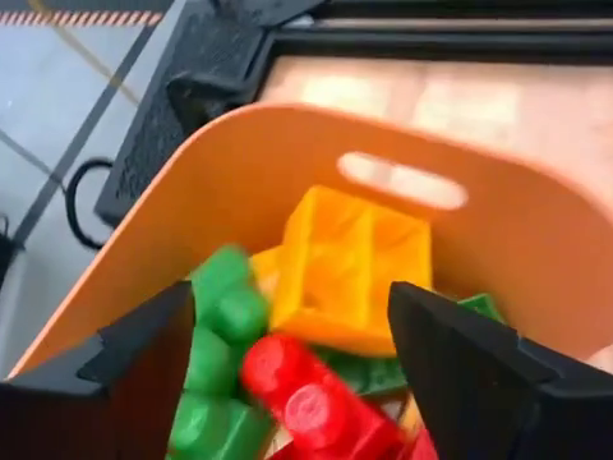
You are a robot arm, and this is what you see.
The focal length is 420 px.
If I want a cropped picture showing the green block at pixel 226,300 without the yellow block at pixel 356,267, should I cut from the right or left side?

Right

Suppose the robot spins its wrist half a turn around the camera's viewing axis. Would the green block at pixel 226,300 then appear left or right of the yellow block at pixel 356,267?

Right

